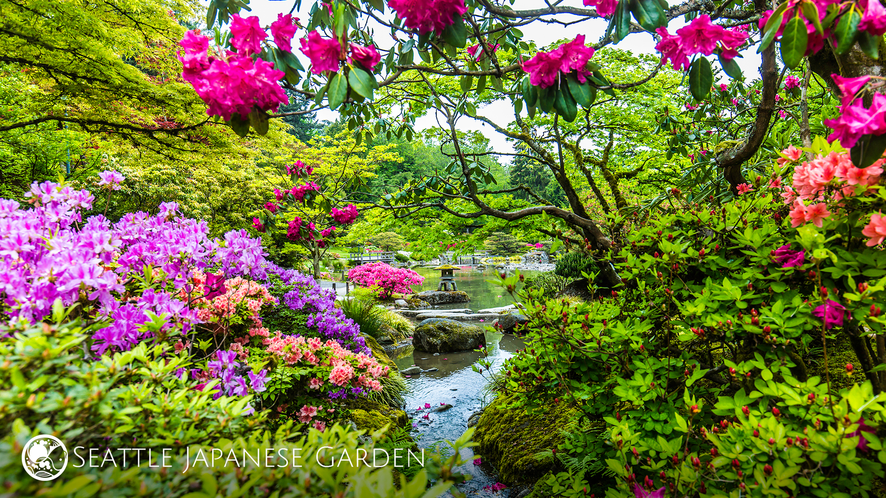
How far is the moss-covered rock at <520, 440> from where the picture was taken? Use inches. About 84.9 in
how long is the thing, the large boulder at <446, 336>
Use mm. About 713 mm
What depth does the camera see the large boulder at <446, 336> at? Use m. About 4.423 m
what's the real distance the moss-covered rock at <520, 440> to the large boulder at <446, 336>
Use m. About 2.289 m
